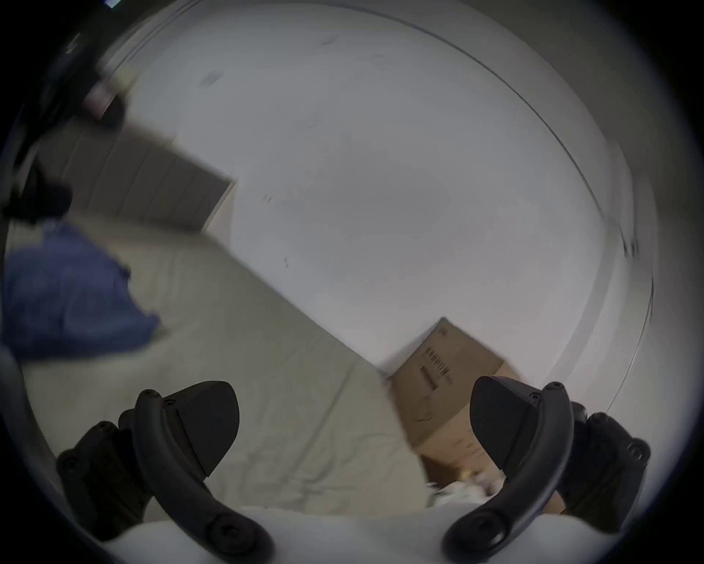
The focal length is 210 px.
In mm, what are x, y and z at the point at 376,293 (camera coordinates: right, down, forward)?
(135, 61, 1162)

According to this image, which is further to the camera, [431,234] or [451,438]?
[431,234]

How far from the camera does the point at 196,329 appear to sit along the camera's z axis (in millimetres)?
453

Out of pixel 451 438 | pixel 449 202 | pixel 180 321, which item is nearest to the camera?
pixel 180 321

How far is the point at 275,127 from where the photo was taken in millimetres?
1030

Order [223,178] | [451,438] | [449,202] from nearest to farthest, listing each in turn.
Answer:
[451,438] → [223,178] → [449,202]

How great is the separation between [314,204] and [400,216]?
48.6 centimetres

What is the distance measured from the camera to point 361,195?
1.099m

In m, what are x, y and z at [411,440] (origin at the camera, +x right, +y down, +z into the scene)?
(0.239, 0.637, 0.664)

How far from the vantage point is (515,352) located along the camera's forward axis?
1.222m

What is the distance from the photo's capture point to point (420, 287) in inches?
45.73

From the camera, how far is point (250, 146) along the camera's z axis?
1.041 meters

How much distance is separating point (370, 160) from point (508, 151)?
3.577 ft

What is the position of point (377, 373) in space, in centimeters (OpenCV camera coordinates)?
(14.4, 51.8, 111.4)

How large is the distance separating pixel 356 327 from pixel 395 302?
0.268m

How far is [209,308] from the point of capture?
565mm

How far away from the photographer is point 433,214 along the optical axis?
1.114m

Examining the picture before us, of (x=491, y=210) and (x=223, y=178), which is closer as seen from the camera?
(x=223, y=178)

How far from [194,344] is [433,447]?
2.922 ft

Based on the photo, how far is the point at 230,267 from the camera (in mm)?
942

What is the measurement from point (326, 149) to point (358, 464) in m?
1.430

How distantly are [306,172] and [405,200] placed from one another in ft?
1.925

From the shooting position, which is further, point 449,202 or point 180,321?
point 449,202
